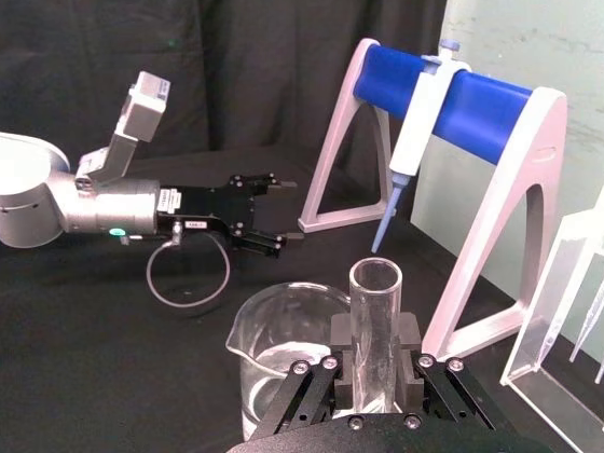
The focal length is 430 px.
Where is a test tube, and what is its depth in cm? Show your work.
Location: (374, 275)
Edge pixels: (352, 334), (398, 334)
Size in the image = 398 - 352 = 46 px
Actual size: about 1.5 cm
Distance = focal length * actual size / size in the image = 430 * 1.5 / 46 = 14.0 cm
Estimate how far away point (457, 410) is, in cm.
11.9
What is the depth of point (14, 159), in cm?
37.9
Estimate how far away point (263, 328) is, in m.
0.332
